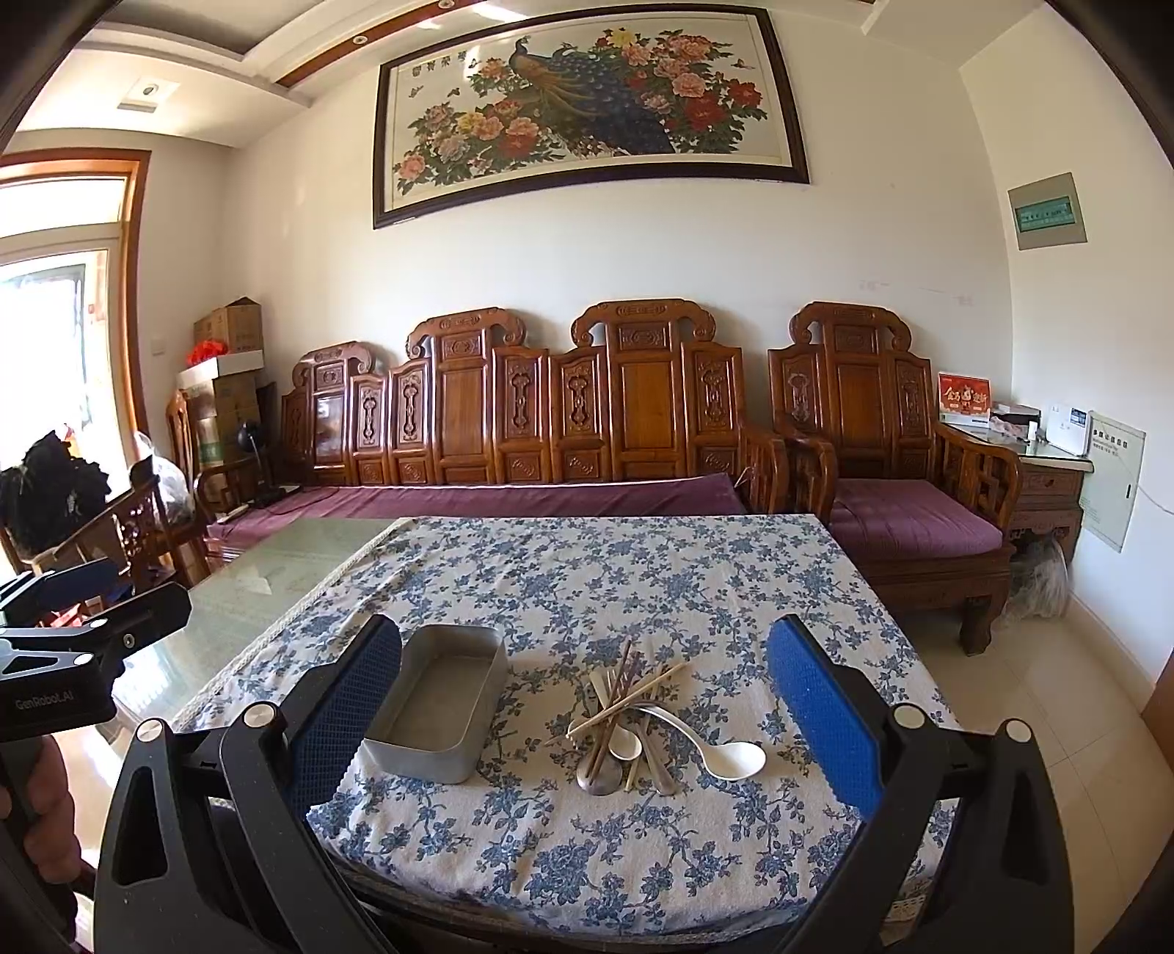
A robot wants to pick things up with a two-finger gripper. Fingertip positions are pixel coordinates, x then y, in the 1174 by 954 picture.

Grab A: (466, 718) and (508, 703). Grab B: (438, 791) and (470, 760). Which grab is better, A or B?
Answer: A

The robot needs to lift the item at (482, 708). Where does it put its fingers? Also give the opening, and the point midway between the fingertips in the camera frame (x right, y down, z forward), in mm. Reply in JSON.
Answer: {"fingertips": [[466, 713], [501, 731]], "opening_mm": 50, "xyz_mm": [-106, 239, 426]}

